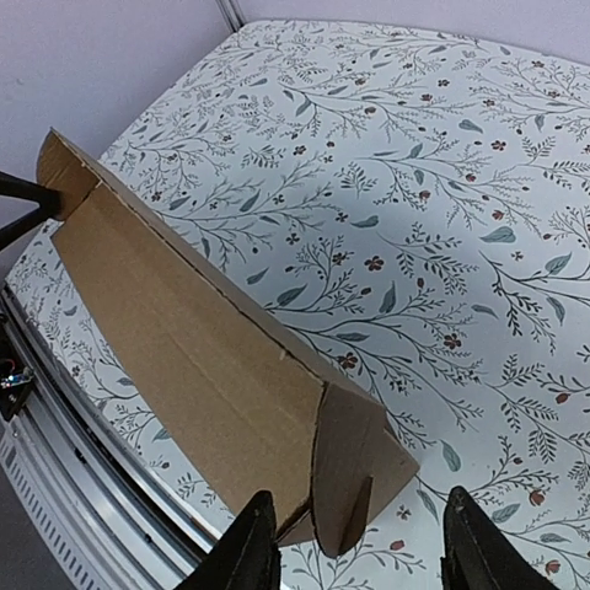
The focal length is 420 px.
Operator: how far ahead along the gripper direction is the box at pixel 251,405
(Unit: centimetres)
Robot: Around 5.7 cm to go.
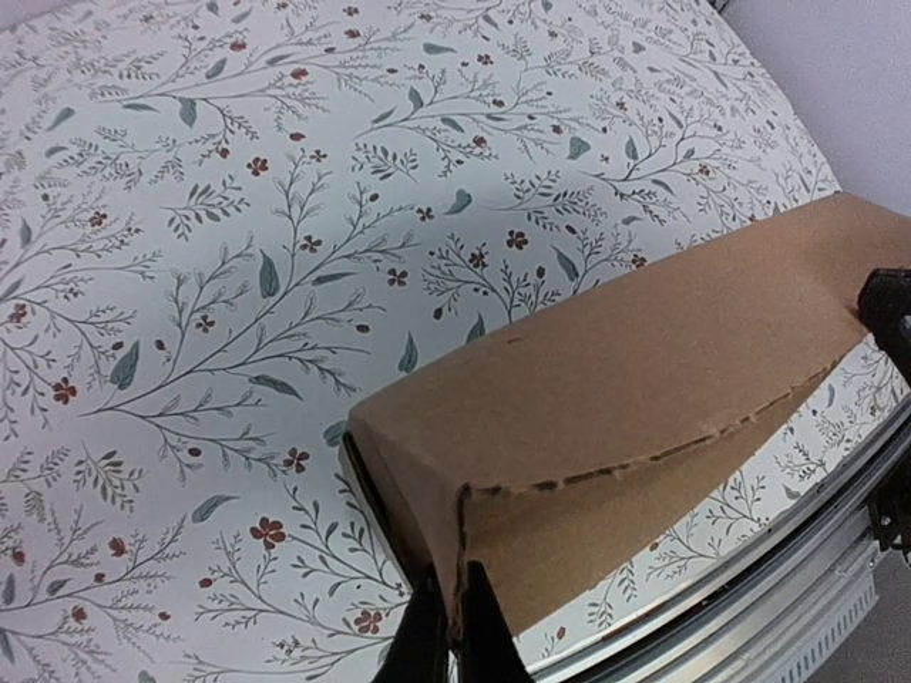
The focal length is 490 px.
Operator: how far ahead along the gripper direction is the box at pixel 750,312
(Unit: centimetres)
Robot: Around 4.7 cm to go.
